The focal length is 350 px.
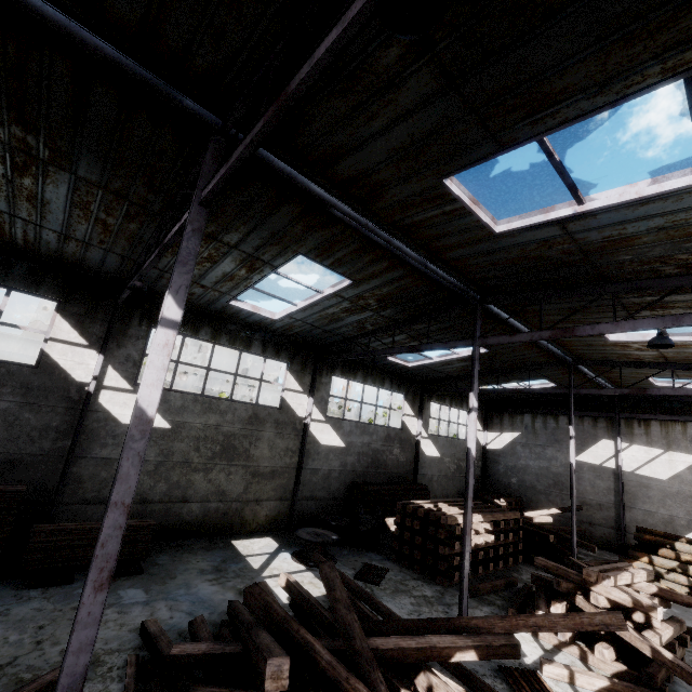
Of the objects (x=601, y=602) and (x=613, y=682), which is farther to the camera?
(x=601, y=602)

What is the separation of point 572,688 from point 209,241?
12451 mm

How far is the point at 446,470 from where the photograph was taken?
22.0m

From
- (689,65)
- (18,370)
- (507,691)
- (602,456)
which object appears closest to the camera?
(689,65)

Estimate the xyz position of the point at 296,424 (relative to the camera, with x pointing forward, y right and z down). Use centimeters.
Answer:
(1514, -215, 343)

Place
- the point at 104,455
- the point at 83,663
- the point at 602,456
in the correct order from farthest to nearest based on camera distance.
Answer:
the point at 602,456, the point at 104,455, the point at 83,663

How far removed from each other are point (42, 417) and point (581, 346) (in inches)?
706

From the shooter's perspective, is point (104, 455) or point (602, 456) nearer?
point (104, 455)

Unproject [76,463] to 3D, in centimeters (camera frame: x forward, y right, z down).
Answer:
(1015, -791, 344)

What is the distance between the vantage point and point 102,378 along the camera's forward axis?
10.7 m

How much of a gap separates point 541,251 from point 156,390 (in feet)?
24.7

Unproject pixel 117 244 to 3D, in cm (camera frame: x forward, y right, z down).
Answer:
(906, -599, -265)

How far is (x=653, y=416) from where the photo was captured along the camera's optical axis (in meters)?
18.6

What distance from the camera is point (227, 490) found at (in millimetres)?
12930

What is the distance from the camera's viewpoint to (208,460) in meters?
12.6

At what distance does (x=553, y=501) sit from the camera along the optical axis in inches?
834

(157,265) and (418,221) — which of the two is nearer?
(418,221)

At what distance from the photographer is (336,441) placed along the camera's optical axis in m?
16.5

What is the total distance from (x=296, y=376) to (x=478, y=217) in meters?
10.7

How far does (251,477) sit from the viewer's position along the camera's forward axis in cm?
1358

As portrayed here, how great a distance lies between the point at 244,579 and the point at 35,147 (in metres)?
10.9

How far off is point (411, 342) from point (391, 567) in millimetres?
8347

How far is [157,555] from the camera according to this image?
1028 cm
